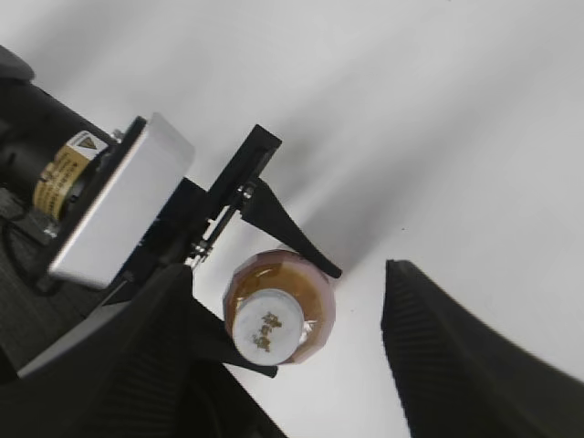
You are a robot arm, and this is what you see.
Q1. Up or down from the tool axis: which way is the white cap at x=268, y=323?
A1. It's down in the gripper's frame.

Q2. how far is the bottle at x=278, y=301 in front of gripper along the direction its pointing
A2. That'd be 0.058 meters.

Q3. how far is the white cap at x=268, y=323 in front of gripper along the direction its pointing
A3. That'd be 0.052 meters.

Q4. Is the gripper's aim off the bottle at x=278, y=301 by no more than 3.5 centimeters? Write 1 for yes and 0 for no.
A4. 0

